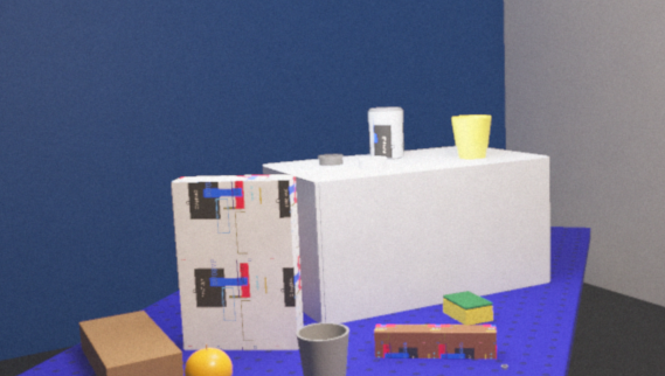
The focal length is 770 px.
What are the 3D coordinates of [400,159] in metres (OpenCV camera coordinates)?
(0.147, -0.062, 1.677)

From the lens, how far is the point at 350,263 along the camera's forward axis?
1.447 meters

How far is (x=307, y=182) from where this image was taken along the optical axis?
1.436m

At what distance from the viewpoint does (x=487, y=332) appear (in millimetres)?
1232

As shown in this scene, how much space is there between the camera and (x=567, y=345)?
1280 millimetres

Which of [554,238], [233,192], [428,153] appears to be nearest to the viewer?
[233,192]

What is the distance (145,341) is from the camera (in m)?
1.271

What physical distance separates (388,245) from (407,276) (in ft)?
0.250

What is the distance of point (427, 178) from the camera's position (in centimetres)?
149.1

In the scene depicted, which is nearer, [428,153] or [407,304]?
[407,304]

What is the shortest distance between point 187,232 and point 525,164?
703mm

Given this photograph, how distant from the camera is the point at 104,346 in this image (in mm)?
1260

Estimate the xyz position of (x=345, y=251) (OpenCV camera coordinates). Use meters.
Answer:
(0.024, 0.118, 1.440)

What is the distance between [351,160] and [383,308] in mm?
364

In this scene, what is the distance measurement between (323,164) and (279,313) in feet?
1.315

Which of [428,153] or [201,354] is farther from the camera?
[428,153]

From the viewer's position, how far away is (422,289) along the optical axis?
151.8 centimetres
